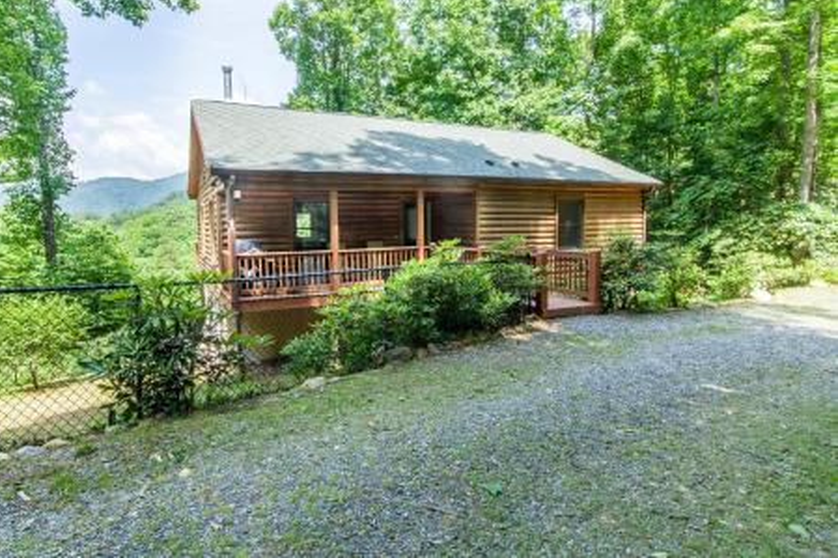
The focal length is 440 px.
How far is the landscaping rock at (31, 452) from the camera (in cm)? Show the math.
Edges: (13, 454), (44, 448)
Actual size ≈ 27.0 cm
Apparent size = √((44 - 13)² + (454 - 448)²) = 32 px
Distance from the camera = focal length × actual size / apparent size = 440 × 27.0 / 32 = 371.2 cm
